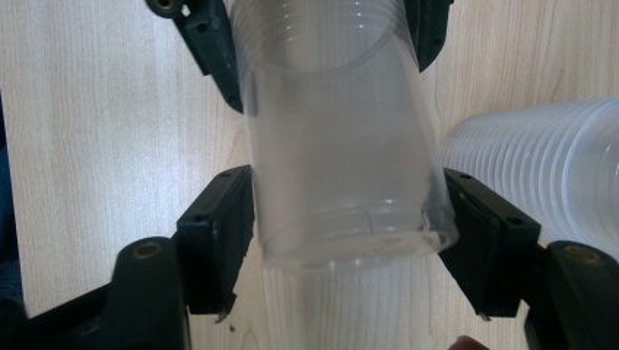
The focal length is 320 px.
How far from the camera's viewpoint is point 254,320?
0.678 feet

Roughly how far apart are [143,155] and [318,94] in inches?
5.77

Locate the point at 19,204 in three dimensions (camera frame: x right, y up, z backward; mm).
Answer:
(-162, -16, -177)

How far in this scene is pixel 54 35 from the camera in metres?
0.17

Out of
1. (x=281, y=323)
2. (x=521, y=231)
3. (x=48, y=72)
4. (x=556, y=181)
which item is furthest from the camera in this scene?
(x=281, y=323)

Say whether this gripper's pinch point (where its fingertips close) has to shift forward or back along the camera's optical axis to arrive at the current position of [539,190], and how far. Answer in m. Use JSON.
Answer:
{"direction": "forward", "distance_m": 0.026}

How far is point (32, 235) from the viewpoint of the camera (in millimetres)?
180

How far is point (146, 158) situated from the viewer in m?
0.18

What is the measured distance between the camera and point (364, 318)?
0.22m

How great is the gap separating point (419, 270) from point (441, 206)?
0.16m

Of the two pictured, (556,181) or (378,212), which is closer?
(378,212)

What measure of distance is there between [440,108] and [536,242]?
15.9cm

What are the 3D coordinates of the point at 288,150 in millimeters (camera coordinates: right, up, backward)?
(-5, 6, -77)

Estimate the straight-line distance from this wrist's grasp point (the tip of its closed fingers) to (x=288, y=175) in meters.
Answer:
0.04

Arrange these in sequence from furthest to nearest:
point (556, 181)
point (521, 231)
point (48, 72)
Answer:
point (48, 72), point (556, 181), point (521, 231)

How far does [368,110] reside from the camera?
0.246 feet

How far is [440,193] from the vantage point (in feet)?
0.27

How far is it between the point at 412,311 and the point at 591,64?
220mm

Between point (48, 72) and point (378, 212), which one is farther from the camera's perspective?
point (48, 72)

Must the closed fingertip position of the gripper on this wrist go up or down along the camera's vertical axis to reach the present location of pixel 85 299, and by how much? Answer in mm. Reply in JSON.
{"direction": "down", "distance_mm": 17}

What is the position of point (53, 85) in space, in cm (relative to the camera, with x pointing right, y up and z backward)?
(-14.0, 5.0, -17.3)

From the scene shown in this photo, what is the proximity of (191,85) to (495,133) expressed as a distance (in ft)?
0.56

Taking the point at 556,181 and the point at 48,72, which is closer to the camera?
the point at 556,181

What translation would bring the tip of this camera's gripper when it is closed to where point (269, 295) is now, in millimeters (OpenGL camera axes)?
(-34, -70, -94)

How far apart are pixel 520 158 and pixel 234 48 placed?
137mm

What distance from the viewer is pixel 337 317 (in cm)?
21.6

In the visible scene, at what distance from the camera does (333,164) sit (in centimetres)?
7.3
